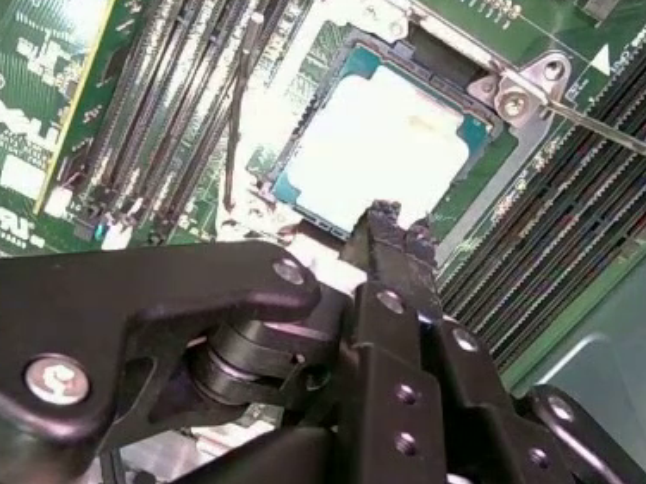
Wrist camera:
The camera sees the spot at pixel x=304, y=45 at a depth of 0.196 m.
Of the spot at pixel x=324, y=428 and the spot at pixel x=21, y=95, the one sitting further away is the spot at pixel x=21, y=95.
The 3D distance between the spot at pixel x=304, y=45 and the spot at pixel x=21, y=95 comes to 0.089 m.
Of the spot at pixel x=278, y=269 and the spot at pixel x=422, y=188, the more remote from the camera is the spot at pixel x=422, y=188.
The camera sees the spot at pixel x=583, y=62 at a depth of 0.191 m.
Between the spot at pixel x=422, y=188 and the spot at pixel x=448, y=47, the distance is 0.040 m.
